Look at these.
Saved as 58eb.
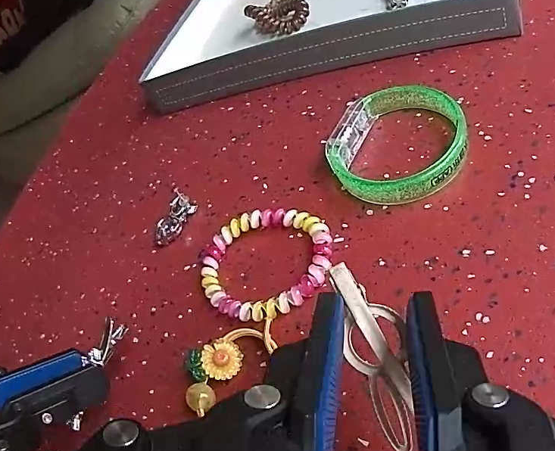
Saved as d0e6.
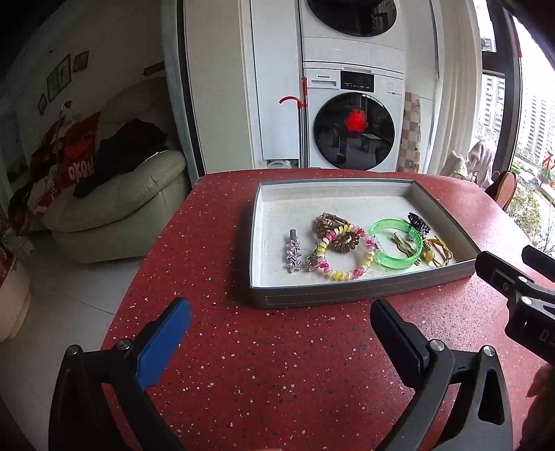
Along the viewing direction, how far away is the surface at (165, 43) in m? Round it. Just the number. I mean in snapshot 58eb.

0.39

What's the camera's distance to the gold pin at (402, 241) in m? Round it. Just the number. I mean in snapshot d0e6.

0.25

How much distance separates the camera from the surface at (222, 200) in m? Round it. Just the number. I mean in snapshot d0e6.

0.38

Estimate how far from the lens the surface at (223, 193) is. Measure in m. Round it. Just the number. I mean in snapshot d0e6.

0.40

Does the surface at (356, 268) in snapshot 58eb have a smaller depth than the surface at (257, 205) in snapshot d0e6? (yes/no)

Yes.

